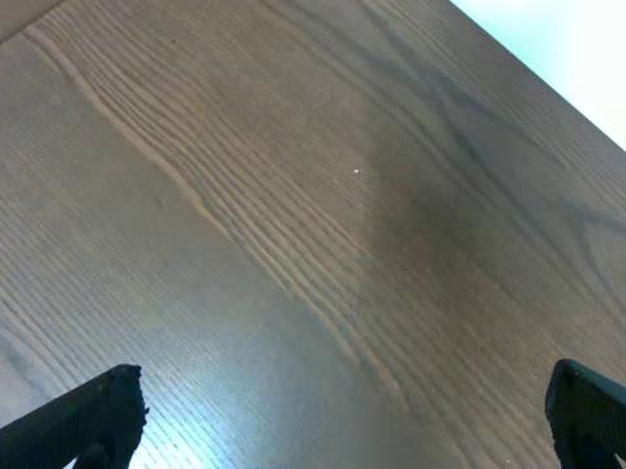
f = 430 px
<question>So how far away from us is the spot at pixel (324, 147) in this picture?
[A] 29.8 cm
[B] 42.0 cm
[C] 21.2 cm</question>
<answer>B</answer>
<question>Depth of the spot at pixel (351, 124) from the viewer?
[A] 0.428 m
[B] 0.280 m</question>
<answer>A</answer>
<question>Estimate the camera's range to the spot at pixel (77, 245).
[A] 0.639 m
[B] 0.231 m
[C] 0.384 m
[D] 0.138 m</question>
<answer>C</answer>
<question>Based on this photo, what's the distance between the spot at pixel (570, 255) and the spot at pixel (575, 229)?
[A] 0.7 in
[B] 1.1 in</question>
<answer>B</answer>
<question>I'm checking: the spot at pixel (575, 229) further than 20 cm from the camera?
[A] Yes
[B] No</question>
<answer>A</answer>
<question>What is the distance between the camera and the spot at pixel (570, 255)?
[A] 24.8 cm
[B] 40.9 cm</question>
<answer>B</answer>
